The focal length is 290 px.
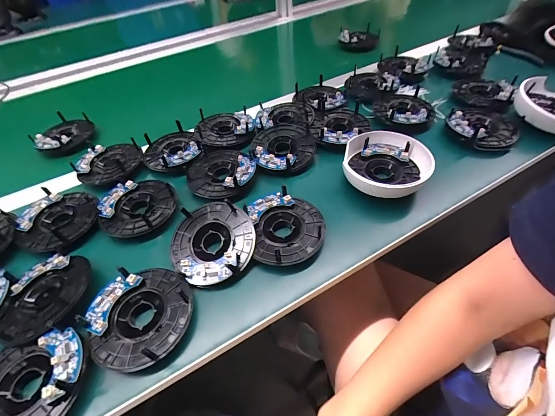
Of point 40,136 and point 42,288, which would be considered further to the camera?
point 40,136

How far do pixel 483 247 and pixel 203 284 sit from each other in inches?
29.77

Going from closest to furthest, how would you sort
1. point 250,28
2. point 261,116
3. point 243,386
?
1. point 261,116
2. point 243,386
3. point 250,28

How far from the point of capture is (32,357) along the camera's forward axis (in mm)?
273

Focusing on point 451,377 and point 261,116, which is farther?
point 261,116

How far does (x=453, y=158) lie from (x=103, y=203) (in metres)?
0.51

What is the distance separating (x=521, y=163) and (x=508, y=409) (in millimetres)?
358

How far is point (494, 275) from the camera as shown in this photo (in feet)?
0.85

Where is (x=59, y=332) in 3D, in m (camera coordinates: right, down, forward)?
(-0.212, 0.121, 0.281)

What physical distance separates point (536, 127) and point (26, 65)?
5.613 ft

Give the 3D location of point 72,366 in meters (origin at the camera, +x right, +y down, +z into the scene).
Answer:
(-0.183, 0.142, 0.258)

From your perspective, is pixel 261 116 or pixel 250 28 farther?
pixel 250 28

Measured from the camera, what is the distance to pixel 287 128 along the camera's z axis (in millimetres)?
484

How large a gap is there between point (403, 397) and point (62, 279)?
0.38 metres

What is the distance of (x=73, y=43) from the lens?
1.31 meters

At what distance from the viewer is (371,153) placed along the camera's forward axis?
0.43 m

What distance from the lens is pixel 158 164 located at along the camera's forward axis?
453mm

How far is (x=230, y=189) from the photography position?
15.78 inches

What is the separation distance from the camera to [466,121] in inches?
18.39

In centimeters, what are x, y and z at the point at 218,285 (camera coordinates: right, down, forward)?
(-6.5, 8.6, 32.0)

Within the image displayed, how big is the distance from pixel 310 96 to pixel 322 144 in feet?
0.49

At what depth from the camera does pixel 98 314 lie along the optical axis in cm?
28.9

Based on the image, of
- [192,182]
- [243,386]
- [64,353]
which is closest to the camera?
[64,353]
